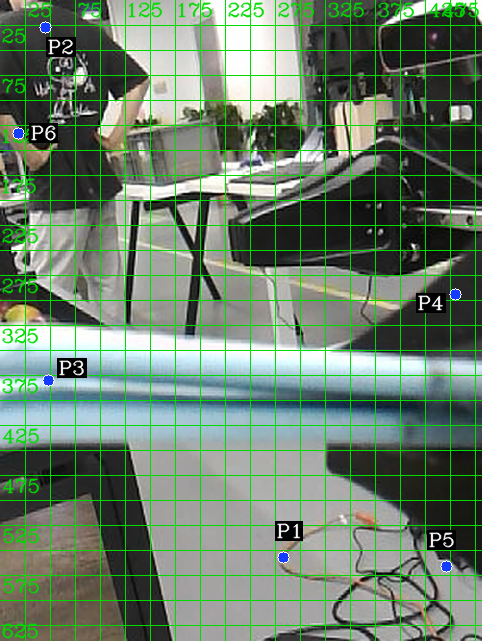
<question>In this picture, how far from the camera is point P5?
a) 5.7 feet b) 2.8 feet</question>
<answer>a</answer>
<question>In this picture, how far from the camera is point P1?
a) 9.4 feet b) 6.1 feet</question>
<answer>b</answer>
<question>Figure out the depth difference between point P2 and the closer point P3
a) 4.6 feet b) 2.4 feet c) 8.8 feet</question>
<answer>c</answer>
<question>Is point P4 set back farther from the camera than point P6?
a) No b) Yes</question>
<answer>a</answer>
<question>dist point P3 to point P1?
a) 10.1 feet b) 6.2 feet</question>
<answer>b</answer>
